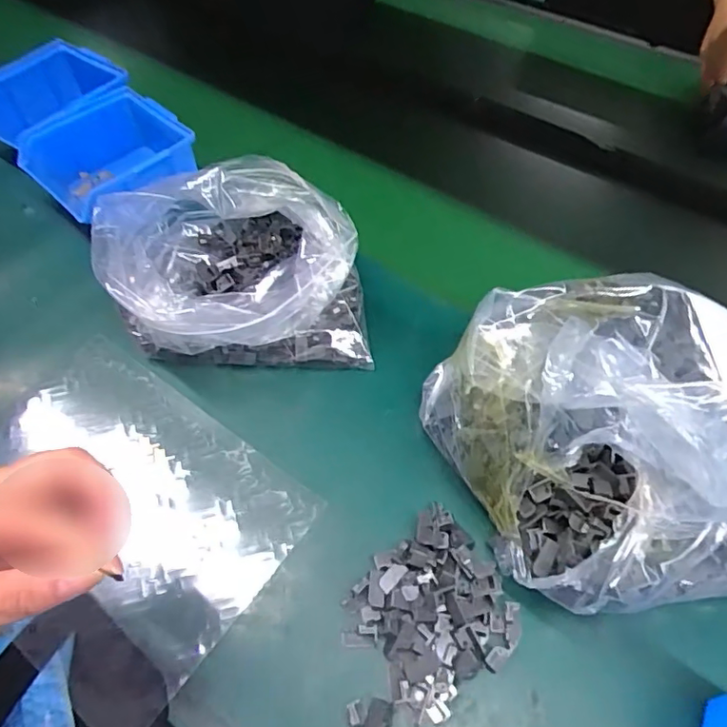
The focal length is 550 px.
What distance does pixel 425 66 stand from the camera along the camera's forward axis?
2.812 feet

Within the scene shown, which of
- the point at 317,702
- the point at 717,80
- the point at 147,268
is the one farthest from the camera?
the point at 717,80

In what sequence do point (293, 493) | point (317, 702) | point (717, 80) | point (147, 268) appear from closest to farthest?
point (317, 702)
point (293, 493)
point (147, 268)
point (717, 80)

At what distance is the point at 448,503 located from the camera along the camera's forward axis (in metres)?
0.38

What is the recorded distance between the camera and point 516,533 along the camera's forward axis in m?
0.32

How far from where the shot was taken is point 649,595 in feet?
0.95

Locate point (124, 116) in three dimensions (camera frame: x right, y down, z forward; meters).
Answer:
(-0.240, -0.248, 0.551)

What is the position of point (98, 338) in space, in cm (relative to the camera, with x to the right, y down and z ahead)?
(-22.4, -2.1, 46.4)

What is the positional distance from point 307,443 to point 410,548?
0.11 m

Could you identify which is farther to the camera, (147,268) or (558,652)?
(147,268)

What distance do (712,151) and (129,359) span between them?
0.74m

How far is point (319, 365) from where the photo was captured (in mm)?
445

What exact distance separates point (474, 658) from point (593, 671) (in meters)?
0.07

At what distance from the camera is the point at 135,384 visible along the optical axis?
0.43m

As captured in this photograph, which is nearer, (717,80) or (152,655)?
(152,655)

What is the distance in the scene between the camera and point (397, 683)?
314 millimetres

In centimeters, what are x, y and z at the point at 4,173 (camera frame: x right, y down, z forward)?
(-38.0, -20.1, 58.1)

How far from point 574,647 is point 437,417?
163 millimetres

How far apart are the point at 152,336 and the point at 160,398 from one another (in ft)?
0.16

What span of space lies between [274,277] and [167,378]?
118 mm

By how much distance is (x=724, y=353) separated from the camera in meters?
0.32

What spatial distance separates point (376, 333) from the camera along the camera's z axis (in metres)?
0.47

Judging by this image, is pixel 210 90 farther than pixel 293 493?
Yes
